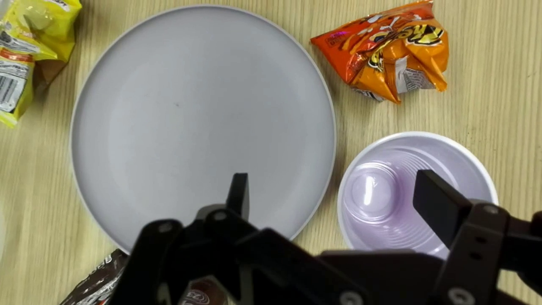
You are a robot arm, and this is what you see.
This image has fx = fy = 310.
Could you tell me how far apart the cup @ (373,190) and the grey plate @ (203,106) really are (centimeters)? No need to be exact. Digits only. Answer: 19
Point (267,146) and point (271,18): distance (centimeters)? No need to be exact. Digits only. Answer: 13
What's the distance to the grey plate @ (203,106) from the camera position (centimeters)? No need to be exact. Digits only. Answer: 32
From where this photo was taken, how far away is the cup @ (373,190) (centimeters)? No need to be exact. Digits only. Answer: 30
camera to point (6,228) distance pls
I need it in centimeters. No need to be exact. Digits only. Answer: 33
